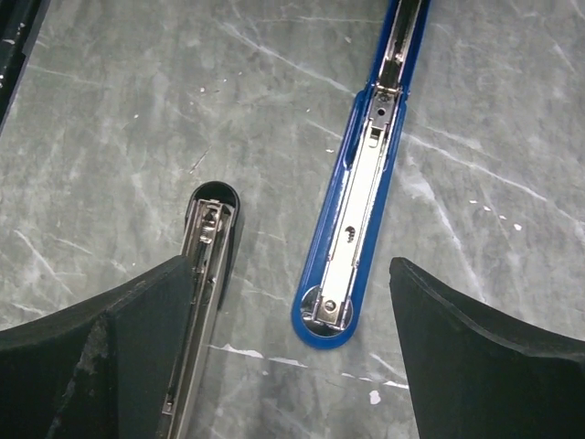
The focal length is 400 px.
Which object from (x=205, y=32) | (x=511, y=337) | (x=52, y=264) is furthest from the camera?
(x=205, y=32)

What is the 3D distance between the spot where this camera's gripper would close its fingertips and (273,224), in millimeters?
87

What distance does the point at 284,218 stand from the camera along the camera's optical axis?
23.5 cm

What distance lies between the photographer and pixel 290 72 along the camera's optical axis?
0.829 ft

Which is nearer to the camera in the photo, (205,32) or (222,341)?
(222,341)

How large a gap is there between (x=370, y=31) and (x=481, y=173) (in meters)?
0.116

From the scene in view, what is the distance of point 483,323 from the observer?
0.272 ft

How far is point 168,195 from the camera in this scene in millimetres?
240

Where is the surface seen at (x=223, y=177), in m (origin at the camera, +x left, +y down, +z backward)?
(0.042, -0.025, -0.241)

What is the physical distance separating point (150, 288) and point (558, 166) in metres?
0.242

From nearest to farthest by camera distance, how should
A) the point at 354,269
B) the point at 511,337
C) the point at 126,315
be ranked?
the point at 511,337 < the point at 126,315 < the point at 354,269

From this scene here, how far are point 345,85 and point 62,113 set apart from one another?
0.590 ft

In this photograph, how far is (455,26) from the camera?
10.04 inches

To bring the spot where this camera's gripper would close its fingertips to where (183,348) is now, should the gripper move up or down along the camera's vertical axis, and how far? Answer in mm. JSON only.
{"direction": "down", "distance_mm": 46}

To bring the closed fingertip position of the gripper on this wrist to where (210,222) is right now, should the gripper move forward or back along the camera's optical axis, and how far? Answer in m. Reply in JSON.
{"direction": "forward", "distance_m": 0.059}

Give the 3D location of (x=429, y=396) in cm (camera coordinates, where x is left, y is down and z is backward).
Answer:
(-3.6, 4.6, -10.3)

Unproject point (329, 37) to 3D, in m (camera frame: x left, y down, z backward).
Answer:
(-0.024, -0.119, -0.257)

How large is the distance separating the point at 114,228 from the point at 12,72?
0.420ft

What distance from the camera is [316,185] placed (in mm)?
238

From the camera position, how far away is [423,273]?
12.3 centimetres

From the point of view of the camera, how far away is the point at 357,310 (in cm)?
22.0

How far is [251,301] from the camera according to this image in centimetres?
22.7

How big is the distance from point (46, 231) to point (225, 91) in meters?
0.138

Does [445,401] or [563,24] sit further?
[563,24]

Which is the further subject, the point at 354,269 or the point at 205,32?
the point at 205,32

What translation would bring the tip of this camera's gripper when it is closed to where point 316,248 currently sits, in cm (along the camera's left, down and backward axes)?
(-1.6, -0.2, -7.8)

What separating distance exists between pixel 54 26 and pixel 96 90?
57 mm
